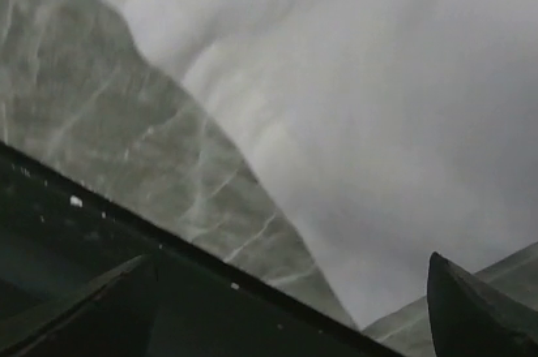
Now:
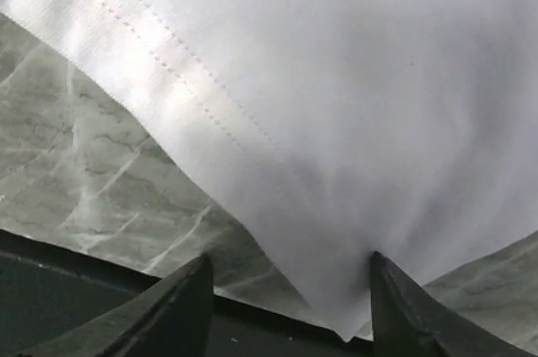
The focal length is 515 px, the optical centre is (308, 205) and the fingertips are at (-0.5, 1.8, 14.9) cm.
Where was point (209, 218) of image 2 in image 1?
[274, 223]
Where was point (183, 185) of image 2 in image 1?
[260, 198]
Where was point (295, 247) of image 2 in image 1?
[332, 251]
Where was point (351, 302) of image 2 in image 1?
[367, 302]
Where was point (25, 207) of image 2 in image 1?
[161, 204]
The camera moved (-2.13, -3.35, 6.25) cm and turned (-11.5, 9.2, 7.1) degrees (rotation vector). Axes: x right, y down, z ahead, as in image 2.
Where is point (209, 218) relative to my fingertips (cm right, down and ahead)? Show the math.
In image 1: (274, 223)
Lens distortion: small
Corrected for the turn = (274, 223) rotated by (11.5, -9.2, -7.1) degrees = (184, 128)
Shift in y = 128 - 218 = -90 px
Pixels from centre = 128 - 205 = -77 px
Depth = (focal length * move down - pixels from centre * move ahead) / shift = (515 * (-3.35) - (-77) * 6.25) / (-90) = (-1725.25 - (-481.25)) / (-90) = -1244 / (-90) = 13.8 cm
Right of the camera = (x - centre x) * depth / focal length = (209 - 308) * 13.8 / 515 = -2.7 cm
Down from the camera = (y - centre y) * depth / focal length = (218 - 205) * 13.8 / 515 = 0.3 cm
Offset = (right, down, depth) - fingertips = (-2.7, 0.3, 13.8) - (-0.5, 1.8, 14.9) = (-2.2, -1.5, -1.1) cm
Would closing now pinch that exact spot? maybe
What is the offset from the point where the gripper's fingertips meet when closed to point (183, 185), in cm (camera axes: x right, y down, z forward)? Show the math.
In image 1: (260, 198)
Lens distortion: small
Corrected for the turn = (260, 198) rotated by (11.5, -9.2, -7.1) degrees = (165, 103)
Shift in y = 103 - 185 = -82 px
Pixels from centre = 103 - 205 = -102 px
Depth = (focal length * move down - pixels from centre * move ahead) / shift = (515 * (-3.35) - (-102) * 6.25) / (-82) = (-1725.25 - (-637.5)) / (-82) = -1087.75 / (-82) = 13.3 cm
Right of the camera = (x - centre x) * depth / focal length = (183 - 308) * 13.3 / 515 = -3.2 cm
Down from the camera = (y - centre y) * depth / focal length = (185 - 205) * 13.3 / 515 = -0.5 cm
Offset = (right, down, depth) - fingertips = (-3.2, -0.5, 13.3) - (-0.5, 1.8, 14.9) = (-2.7, -2.3, -1.6) cm
Would closing now pinch that exact spot? no
